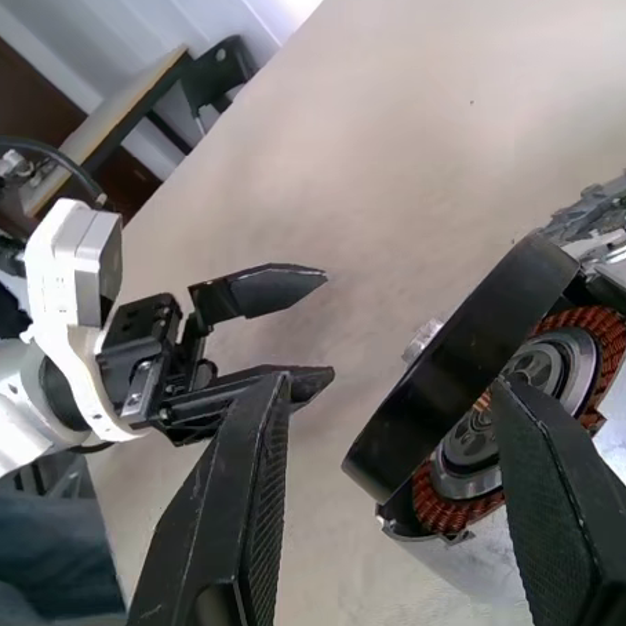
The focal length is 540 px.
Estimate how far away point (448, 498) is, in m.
0.139
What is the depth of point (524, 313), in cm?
9.9
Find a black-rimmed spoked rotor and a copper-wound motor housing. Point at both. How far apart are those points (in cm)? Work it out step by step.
Black-rimmed spoked rotor: at (469, 357), depth ≈ 9.8 cm
Copper-wound motor housing: at (615, 393), depth ≈ 11.4 cm
Gap across the image ≈ 3.6 cm
Depth gap = 11.4 − 9.8 = 1.6 cm
Straight-line distance = √(gap across the image² + depth gap²) = √(3.6² + 1.6²) = 3.9 cm
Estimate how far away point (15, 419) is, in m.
0.258
